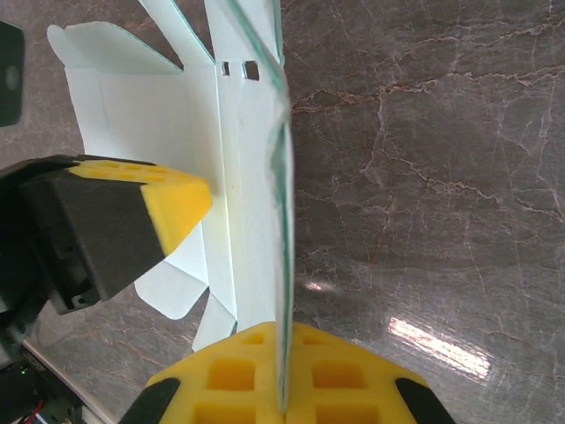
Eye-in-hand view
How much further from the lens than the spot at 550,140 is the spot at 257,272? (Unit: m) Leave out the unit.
0.048
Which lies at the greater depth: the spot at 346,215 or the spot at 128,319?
spot at 128,319
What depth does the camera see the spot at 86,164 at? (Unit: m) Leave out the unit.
0.168
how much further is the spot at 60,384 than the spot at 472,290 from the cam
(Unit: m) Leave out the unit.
0.264
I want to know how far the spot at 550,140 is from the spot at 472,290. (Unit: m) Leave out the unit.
0.076
